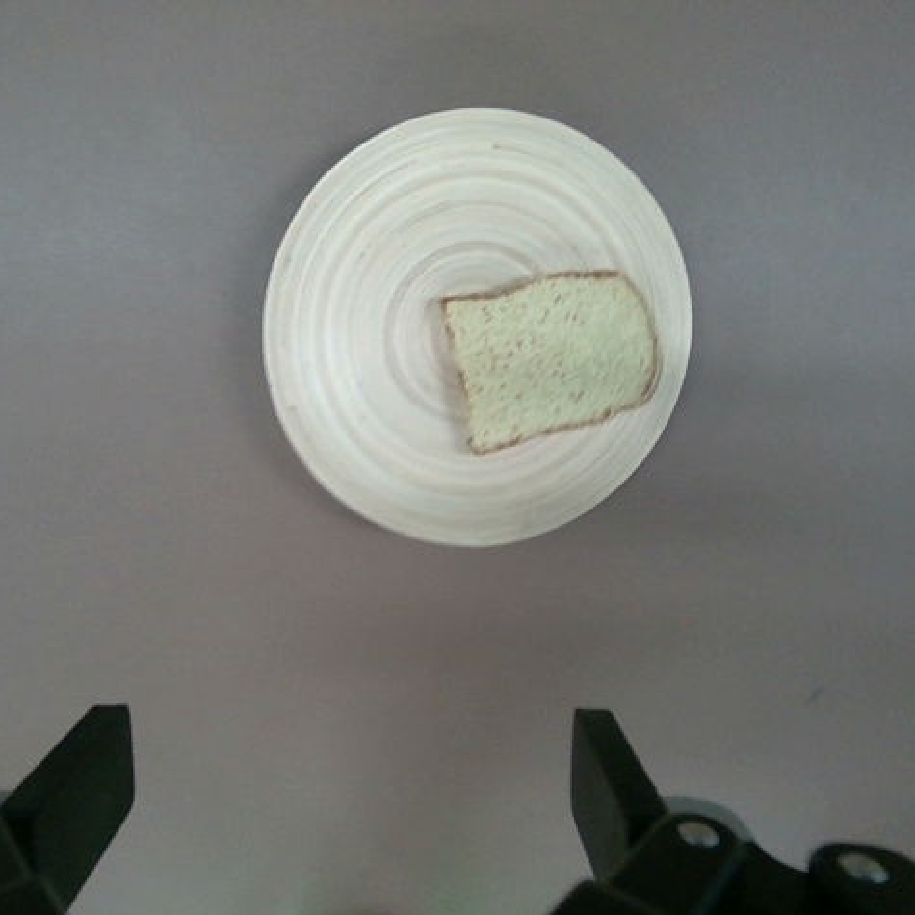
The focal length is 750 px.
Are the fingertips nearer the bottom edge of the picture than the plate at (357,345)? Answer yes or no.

yes

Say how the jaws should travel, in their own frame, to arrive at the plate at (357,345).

left 0.8in, up 4.7in and forward 15.5in

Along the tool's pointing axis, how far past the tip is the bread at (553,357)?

around 15.0in

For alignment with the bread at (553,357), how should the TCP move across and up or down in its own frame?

right 4.7in and up 4.3in

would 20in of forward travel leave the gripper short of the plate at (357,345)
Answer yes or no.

no

